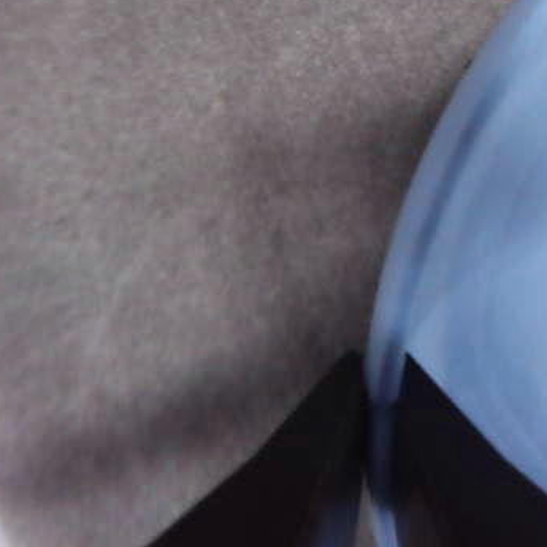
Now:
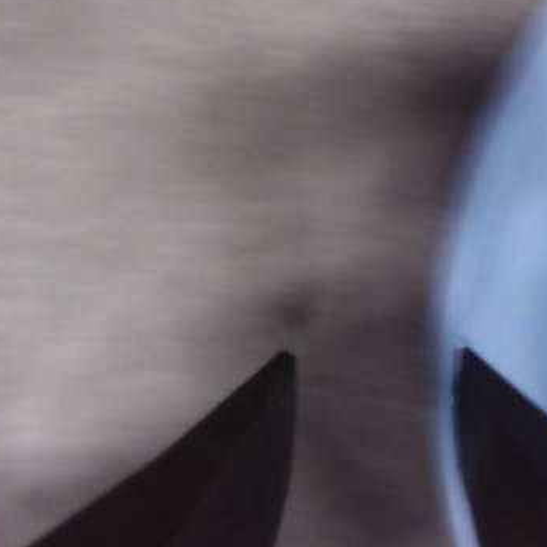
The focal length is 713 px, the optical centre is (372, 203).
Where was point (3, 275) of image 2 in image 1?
[84, 219]
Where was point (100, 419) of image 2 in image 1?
[158, 331]
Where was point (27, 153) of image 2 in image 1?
[100, 126]
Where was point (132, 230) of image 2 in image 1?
[178, 183]
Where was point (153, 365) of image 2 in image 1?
[196, 288]
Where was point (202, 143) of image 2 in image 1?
[227, 116]
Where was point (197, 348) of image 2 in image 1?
[229, 273]
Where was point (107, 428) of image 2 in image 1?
[163, 338]
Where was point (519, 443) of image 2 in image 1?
on the gripper
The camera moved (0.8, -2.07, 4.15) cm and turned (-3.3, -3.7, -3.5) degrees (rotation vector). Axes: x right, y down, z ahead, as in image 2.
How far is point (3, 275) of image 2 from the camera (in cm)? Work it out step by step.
Match in image 1: (84, 219)
Lens distortion: small
With the camera's turn undone = (84, 219) rotated by (3.3, 3.7, 3.5) degrees = (137, 162)
Disparity in x = 137 - 3 = 134 px
Pixels from centre = 137 - 372 = -235 px
Depth = (focal length * move right - pixels from centre * move ahead) / disparity = (713 * 0.8 - (-235) * 4.15) / 134 = (570.4 - (-975.25)) / 134 = 1545.65 / 134 = 11.5 cm
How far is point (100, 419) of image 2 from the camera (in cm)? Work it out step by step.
Match in image 1: (158, 331)
Lens distortion: small
With the camera's turn undone = (158, 331) rotated by (3.3, 3.7, 3.5) degrees = (203, 276)
Disparity in y = 276 - 419 = -143 px
Pixels from centre = 276 - 203 = 73 px
Depth = (focal length * move down - pixels from centre * move ahead) / disparity = (713 * (-2.07) - 73 * 4.15) / (-143) = (-1475.91 - 302.95) / (-143) = -1778.86 / (-143) = 12.4 cm
